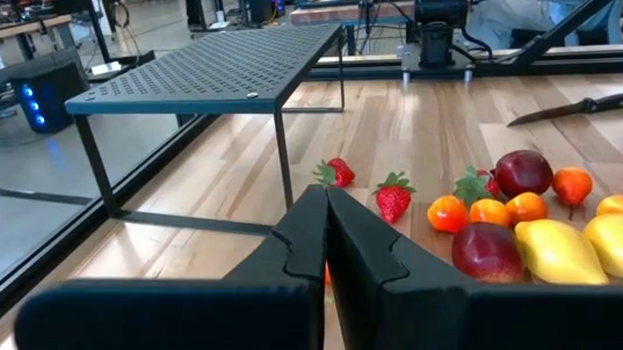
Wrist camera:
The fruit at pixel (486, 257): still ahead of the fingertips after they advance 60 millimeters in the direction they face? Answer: Yes.
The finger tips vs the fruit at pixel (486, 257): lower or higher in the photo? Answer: Higher.
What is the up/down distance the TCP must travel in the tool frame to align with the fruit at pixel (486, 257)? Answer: 110 millimeters down.
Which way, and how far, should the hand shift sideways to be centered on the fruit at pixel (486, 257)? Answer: 128 millimeters right.
